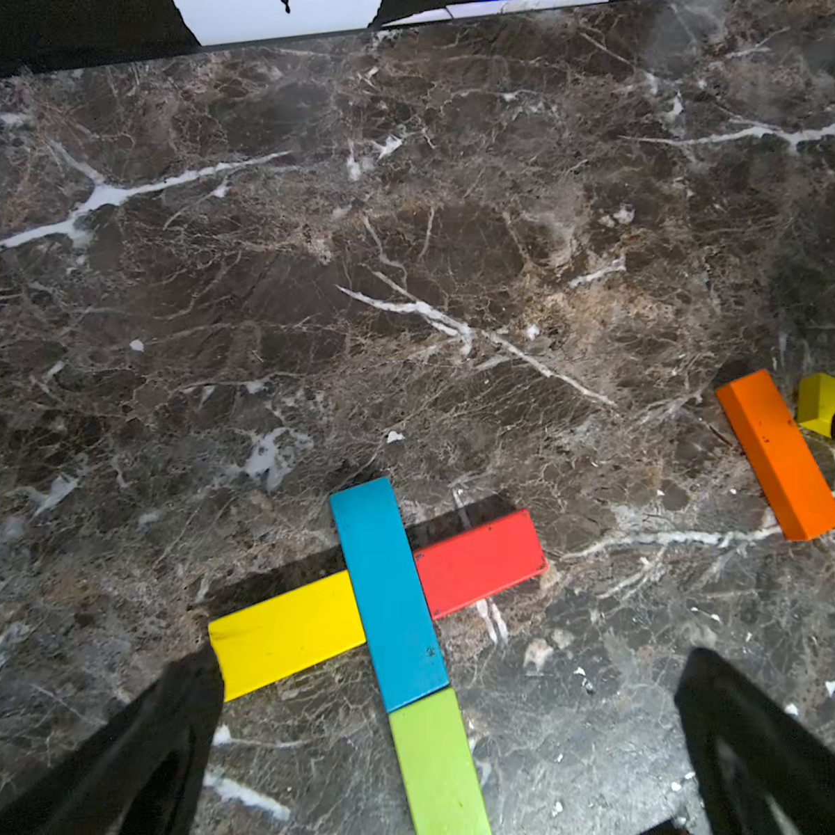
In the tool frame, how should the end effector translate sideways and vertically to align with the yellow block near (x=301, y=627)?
left: 0.059 m, down: 0.082 m
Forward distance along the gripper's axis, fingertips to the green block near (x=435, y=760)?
0.049 m
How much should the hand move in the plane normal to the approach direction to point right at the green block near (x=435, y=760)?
left: 0.002 m, down: 0.123 m
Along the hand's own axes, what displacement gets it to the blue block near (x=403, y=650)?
left: 0.016 m, down: 0.093 m, forward: 0.074 m
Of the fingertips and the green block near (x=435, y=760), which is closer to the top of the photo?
the fingertips
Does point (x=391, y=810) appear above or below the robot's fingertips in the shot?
below
